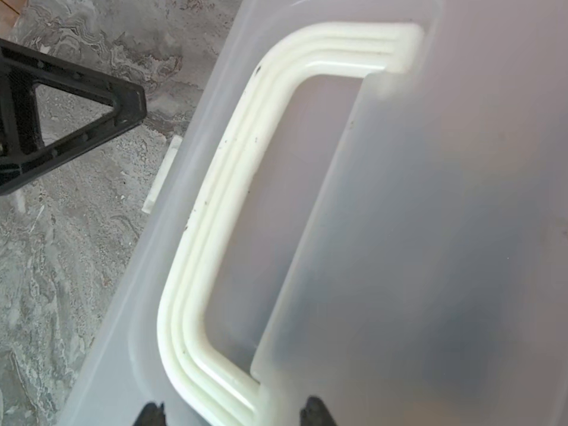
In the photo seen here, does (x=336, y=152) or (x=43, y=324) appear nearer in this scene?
(x=336, y=152)

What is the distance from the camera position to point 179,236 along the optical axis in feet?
0.464

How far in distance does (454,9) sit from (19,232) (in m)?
0.411

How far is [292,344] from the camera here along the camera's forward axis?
0.418ft

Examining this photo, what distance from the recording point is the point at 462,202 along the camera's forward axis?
11.7 centimetres

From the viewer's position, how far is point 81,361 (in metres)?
0.303

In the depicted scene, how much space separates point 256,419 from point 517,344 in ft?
0.234

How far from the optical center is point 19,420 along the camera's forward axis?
1.024ft

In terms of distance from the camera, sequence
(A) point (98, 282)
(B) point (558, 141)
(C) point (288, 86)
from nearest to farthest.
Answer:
(B) point (558, 141)
(C) point (288, 86)
(A) point (98, 282)

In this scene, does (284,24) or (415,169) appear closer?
(415,169)

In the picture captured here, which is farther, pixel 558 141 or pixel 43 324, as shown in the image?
pixel 43 324

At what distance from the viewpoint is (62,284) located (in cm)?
33.1

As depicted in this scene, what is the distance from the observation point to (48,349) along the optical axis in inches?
12.56

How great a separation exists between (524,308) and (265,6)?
12.5cm

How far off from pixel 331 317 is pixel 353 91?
6.7 cm

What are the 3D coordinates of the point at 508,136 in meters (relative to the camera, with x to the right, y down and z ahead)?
(0.057, -0.019, 0.114)

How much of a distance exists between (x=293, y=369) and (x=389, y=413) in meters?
0.028

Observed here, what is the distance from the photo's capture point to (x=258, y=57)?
14.9 centimetres

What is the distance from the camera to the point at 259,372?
0.129m

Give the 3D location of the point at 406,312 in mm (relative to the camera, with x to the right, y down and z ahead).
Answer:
(32, 26, 119)

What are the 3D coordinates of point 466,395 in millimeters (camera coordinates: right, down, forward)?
(44, 43, 111)

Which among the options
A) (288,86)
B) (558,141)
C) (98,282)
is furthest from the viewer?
(98,282)

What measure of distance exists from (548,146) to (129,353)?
0.149 meters
